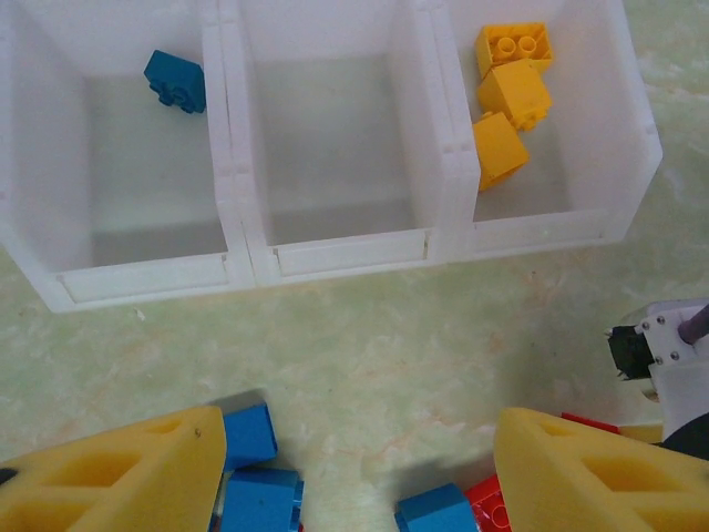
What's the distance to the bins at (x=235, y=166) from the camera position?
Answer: ~9.0 inches
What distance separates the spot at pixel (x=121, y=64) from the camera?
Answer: ~11.8 inches
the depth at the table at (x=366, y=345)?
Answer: ~11.6 inches
